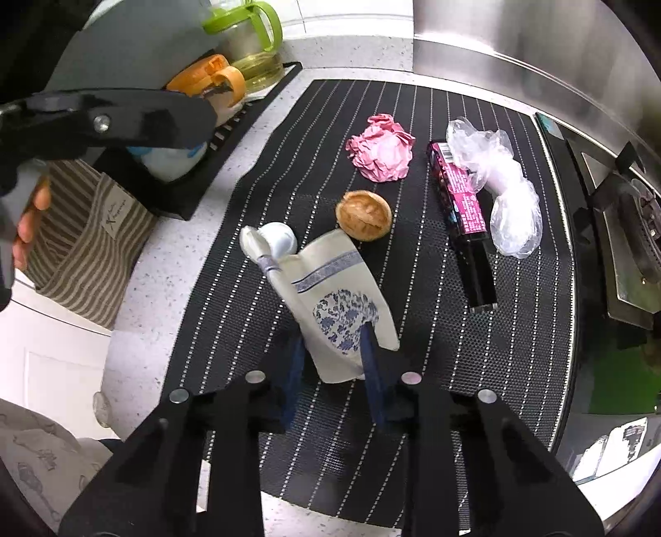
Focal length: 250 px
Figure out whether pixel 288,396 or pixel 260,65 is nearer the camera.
pixel 288,396
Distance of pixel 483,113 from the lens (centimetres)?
21.7
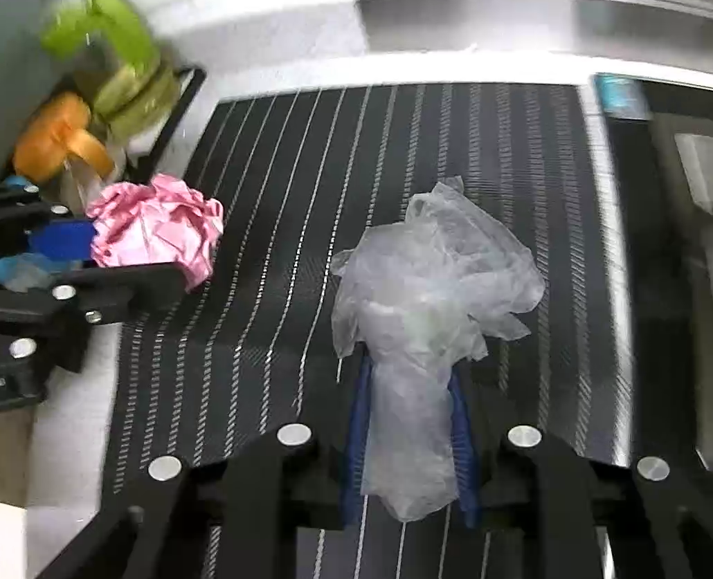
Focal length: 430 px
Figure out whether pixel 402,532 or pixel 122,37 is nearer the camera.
pixel 402,532
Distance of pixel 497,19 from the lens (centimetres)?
25.9
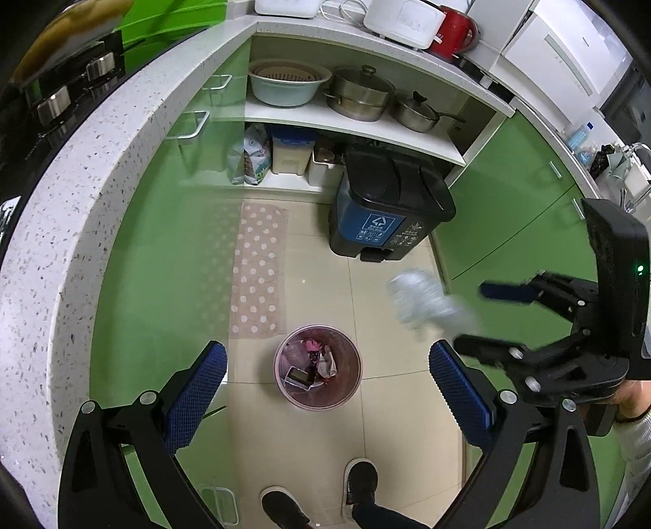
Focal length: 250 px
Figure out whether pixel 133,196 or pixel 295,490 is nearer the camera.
pixel 133,196
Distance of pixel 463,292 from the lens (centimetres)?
96.1
